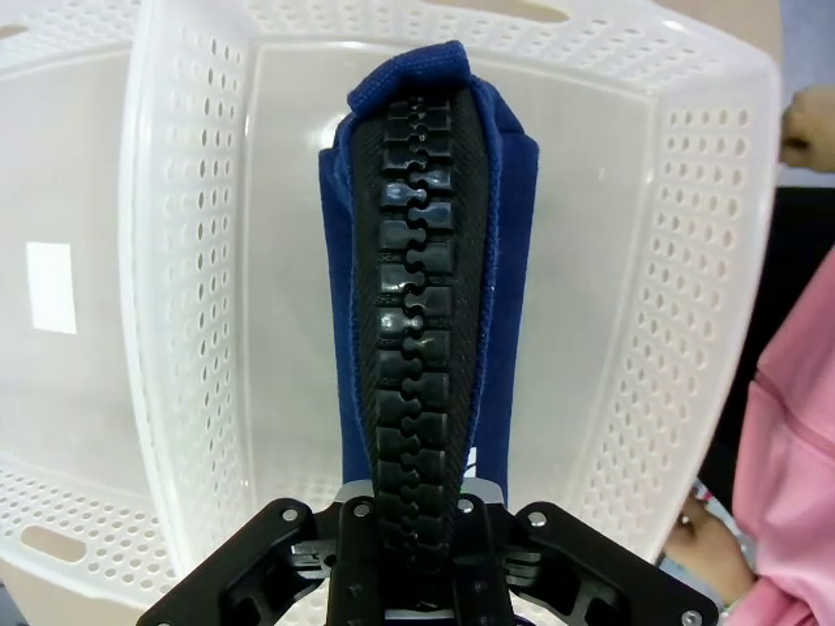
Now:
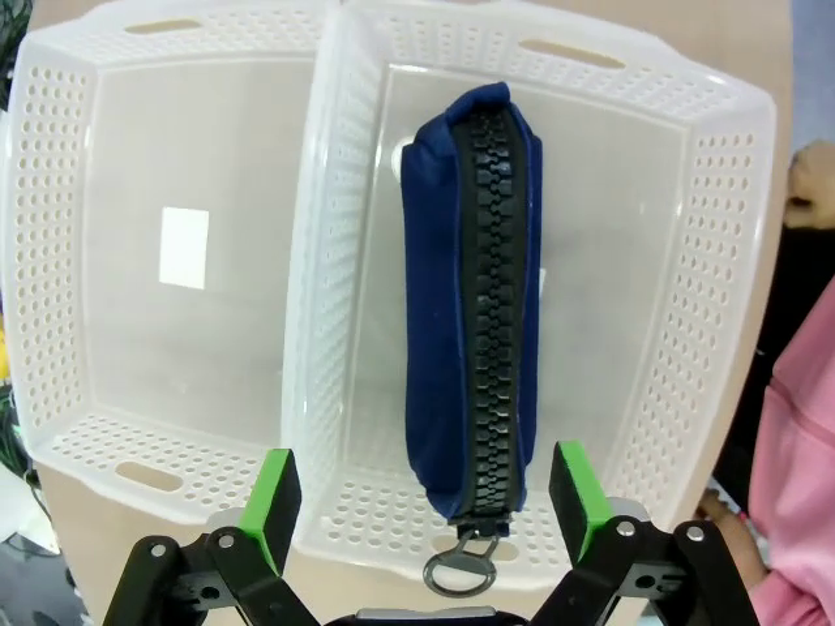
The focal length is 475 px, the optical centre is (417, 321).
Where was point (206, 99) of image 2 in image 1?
[57, 110]
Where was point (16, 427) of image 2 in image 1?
out of view
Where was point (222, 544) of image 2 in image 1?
on the gripper
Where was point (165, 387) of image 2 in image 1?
[60, 440]
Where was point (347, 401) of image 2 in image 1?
[246, 454]
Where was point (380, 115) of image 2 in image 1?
[248, 106]
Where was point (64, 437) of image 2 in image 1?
out of view
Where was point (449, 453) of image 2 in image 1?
hidden
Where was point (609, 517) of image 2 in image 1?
on the gripper
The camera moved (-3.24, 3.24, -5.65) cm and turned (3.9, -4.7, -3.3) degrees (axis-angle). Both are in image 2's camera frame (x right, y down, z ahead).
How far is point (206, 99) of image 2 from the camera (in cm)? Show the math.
Same point in image 1: (57, 110)
Lens distortion: too large to triangulate
Depth by eye ≈ 25.3 cm
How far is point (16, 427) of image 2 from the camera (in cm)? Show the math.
Same point in image 1: out of view, so can't triangulate
Depth by eye ≈ 47.7 cm
